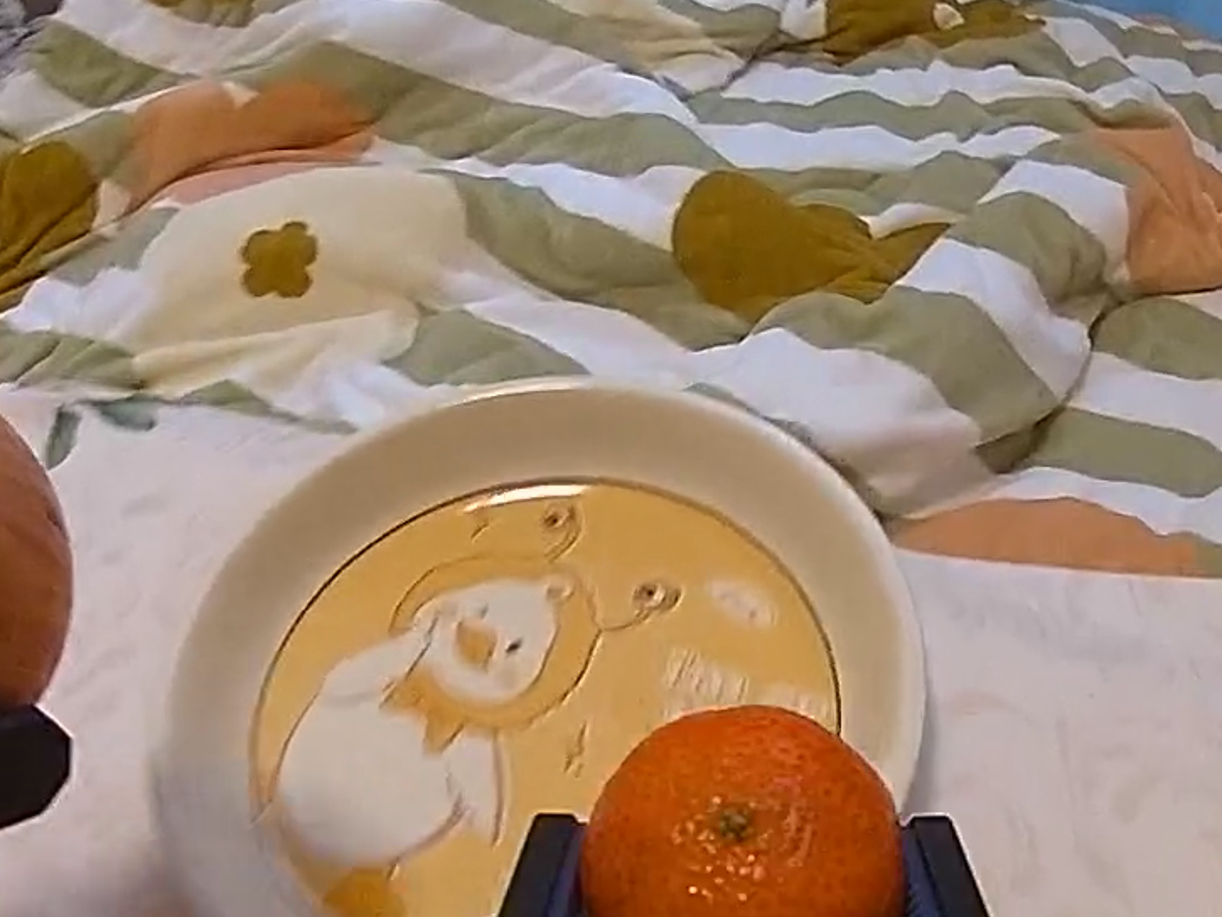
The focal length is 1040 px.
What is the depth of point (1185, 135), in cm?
75.0
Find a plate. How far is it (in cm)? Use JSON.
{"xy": [439, 643], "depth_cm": 28.9}
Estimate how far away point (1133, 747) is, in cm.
26.8
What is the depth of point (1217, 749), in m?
0.27
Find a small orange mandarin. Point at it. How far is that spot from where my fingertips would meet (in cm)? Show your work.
Where the fingertips would meet: pixel (744, 874), depth ≈ 12.9 cm
Small orange mandarin: pixel (737, 840), depth ≈ 10.3 cm
Forward = object depth − fingertip depth = 10.3 − 12.9 = -2.6 cm
Right of the fingertips ≈ -0.1 cm
Down from the fingertips ≈ -1.1 cm
Distance = √(forward² + right² + down²) = √((-2.6)² + (-0.1)² + (-1.1)²) = 2.8 cm
